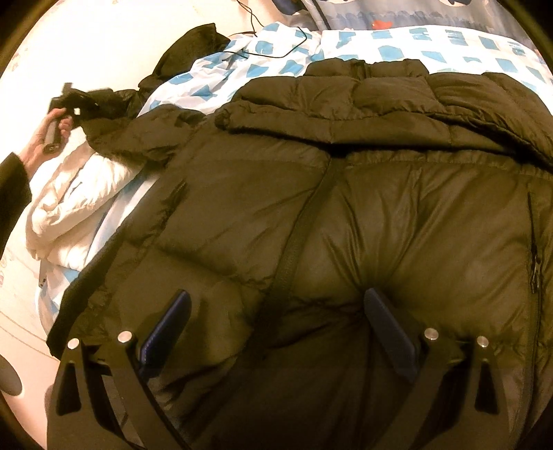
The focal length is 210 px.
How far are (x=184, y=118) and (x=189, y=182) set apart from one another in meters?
0.200

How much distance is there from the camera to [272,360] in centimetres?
10.2

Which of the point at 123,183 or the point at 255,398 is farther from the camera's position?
the point at 123,183

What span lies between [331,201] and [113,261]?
0.268 meters

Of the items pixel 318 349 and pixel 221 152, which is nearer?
pixel 318 349

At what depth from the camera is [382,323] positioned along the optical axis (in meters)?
0.081

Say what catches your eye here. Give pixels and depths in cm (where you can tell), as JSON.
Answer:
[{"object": "zip", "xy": [297, 242], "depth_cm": 13.4}, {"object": "checked bedspread", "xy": [397, 48]}, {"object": "white duvet", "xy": [76, 194]}]

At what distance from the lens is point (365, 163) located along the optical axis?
5.95 inches

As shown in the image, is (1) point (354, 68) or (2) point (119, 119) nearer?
(1) point (354, 68)

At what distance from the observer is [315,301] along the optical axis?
4.36 inches

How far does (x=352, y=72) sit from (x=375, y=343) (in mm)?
379

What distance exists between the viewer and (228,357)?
107 millimetres

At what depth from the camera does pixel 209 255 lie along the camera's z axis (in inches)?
6.06

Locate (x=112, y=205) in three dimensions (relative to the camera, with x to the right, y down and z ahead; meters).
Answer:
(-0.321, -0.052, 0.322)

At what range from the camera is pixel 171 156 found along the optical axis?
11.08 inches

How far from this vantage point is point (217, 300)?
131mm

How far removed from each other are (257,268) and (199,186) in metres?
0.116

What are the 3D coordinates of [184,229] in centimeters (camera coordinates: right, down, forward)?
(-8.2, -0.2, 17.7)
